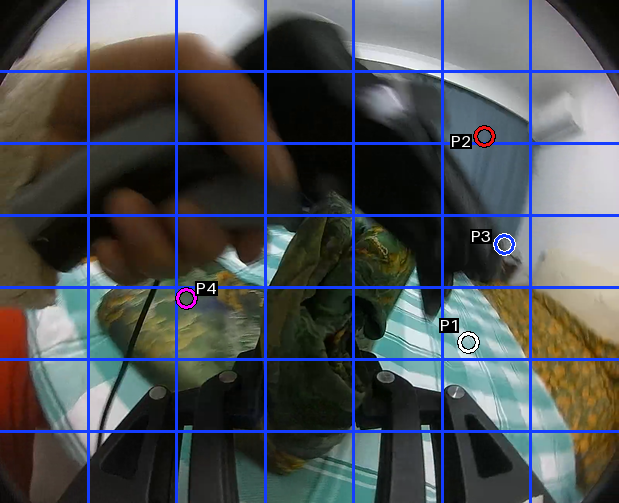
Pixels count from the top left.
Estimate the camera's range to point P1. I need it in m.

Relative to the camera, point P1 sits at a depth of 0.55 m.

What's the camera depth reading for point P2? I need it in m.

The z-distance from the camera to point P2 is 1.70 m.

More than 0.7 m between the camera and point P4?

No.

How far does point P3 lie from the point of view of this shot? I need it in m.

The depth of point P3 is 1.77 m.

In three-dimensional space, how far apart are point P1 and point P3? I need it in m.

Point P3 lies at a distance from point P1 of about 2.01 m.

